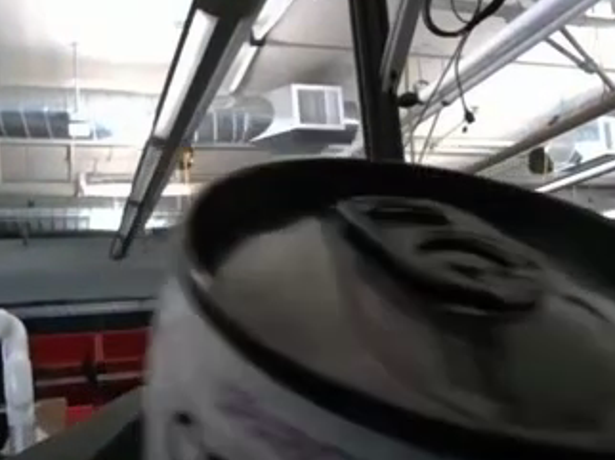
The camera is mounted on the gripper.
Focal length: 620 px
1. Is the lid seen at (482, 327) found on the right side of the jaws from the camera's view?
yep
